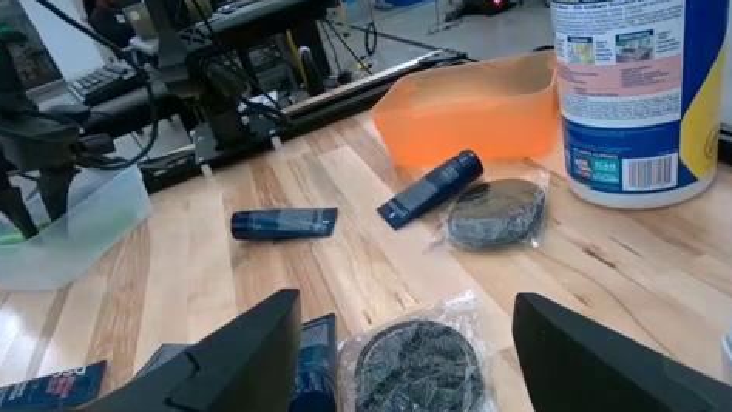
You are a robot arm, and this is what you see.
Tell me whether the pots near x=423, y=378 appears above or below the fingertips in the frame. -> Below.
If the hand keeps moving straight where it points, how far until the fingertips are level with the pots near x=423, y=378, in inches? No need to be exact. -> Roughly 6 inches.
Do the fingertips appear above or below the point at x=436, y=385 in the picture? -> Above.
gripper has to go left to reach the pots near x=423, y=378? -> No.
